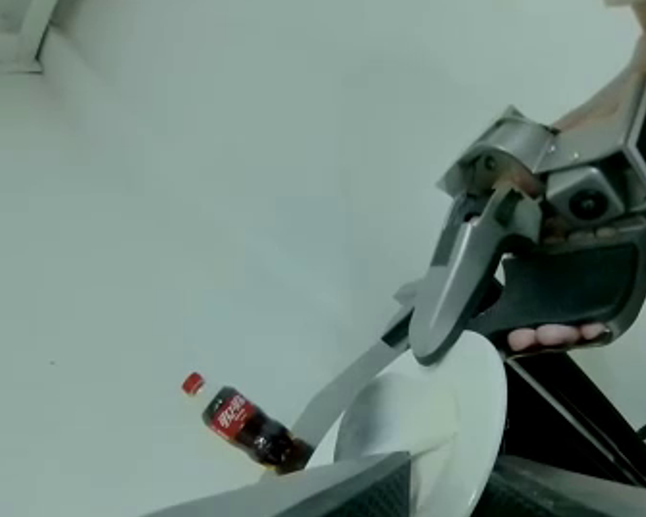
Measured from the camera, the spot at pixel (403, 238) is 62.8 centimeters away.
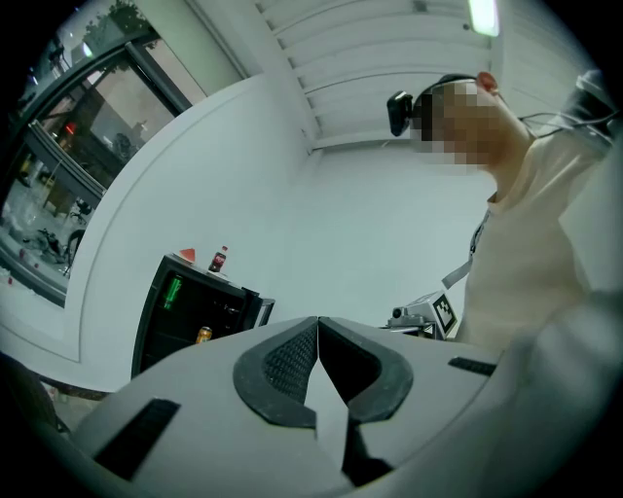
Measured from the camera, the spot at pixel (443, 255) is 69.6 centimeters away.
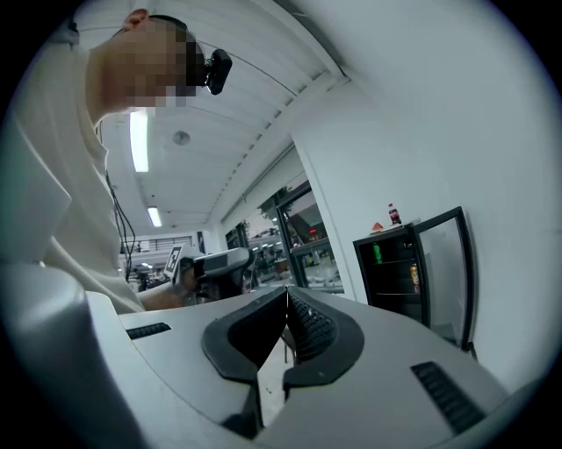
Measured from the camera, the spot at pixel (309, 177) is 141.1 centimeters away.
